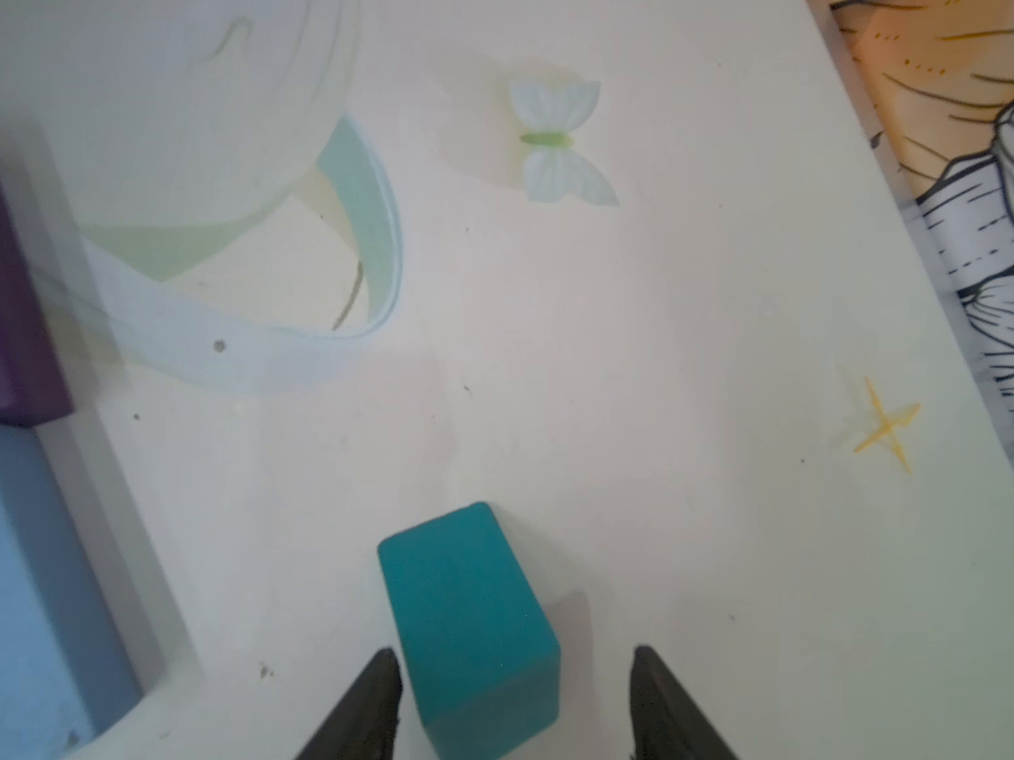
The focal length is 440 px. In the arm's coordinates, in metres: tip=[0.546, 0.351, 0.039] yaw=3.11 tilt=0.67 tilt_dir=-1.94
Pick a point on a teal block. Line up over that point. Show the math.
Teal block: at (474, 631)
Spot straight below the gripper: (516, 667)
Offset right in the image ~ -0.010 m
Offset up in the image ~ 0.008 m
Image right, in the arm's axes = (cos(yaw), sin(yaw)) = (cos(3.11), sin(3.11)) = (-1.000, 0.032)
Image up, in the arm's axes = (-sin(yaw), cos(yaw)) = (-0.032, -1.000)
Move = offset right * image right + offset up * image up = -0.010 * (-1.000, 0.032) + 0.008 * (-0.032, -1.000) = (0.010, -0.008) m
New position = tip + move = (0.546, 0.351) + (0.010, -0.008) = (0.556, 0.343) m
Length of the move = sqrt(0.010**2 + (-0.008)**2) = 0.013 m
Already lined up (within 0.02 m)? 0.013 < 0.02, so yes
